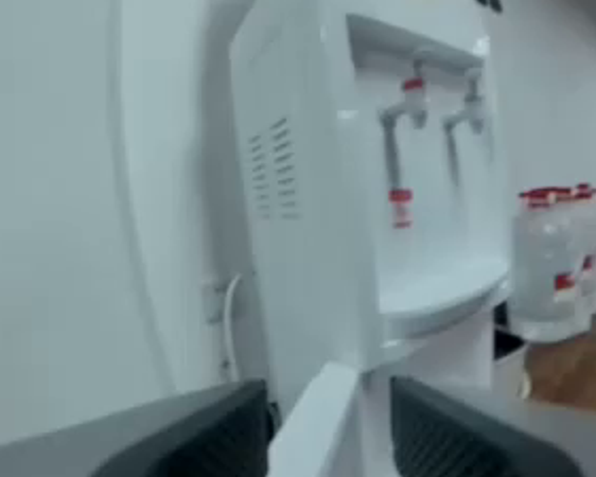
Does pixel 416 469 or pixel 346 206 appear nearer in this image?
pixel 416 469

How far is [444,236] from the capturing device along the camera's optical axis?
36.6 cm

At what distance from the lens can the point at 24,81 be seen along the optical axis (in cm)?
28.4

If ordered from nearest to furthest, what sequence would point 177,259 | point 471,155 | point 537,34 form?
point 471,155, point 177,259, point 537,34

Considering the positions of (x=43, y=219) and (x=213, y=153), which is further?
(x=213, y=153)

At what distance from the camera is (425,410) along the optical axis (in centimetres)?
8.6

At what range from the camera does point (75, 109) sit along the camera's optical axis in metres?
0.315

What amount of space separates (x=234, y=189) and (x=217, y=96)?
198 mm

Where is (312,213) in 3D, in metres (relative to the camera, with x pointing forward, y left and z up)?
(0.320, -0.015, 0.026)

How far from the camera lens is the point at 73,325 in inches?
12.81

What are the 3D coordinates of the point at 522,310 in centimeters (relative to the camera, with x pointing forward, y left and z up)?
(90.3, -73.4, -24.5)

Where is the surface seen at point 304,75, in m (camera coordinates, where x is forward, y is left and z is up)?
(0.285, -0.005, 0.158)

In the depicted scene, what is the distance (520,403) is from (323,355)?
29.8 centimetres

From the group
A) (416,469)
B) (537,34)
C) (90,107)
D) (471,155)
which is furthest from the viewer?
(537,34)

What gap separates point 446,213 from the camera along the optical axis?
1.201ft

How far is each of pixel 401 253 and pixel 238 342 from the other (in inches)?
17.87

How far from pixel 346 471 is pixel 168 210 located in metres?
0.518

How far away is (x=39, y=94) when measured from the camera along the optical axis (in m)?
0.294

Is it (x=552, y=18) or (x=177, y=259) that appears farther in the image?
(x=552, y=18)

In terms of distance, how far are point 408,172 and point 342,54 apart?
0.482 ft

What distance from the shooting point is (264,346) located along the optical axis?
68.0 cm

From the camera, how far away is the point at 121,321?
350 millimetres

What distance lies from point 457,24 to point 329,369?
0.435 meters
